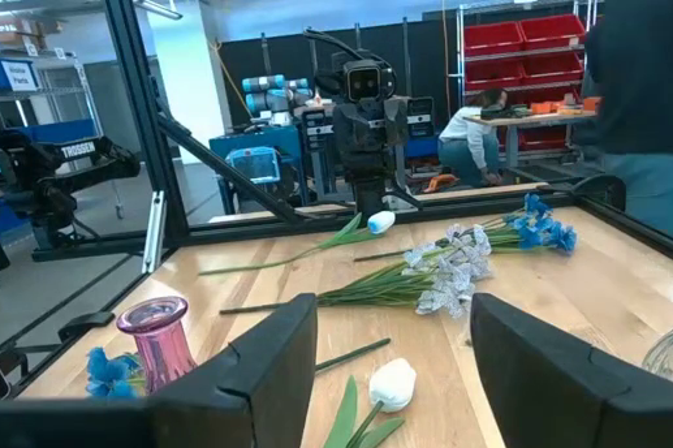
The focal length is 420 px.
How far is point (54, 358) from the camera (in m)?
0.46
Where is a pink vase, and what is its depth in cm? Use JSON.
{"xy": [151, 319], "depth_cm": 21.5}
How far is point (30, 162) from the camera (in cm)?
74.1
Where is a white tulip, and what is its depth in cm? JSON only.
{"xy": [395, 377], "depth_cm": 33.0}
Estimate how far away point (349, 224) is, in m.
0.72
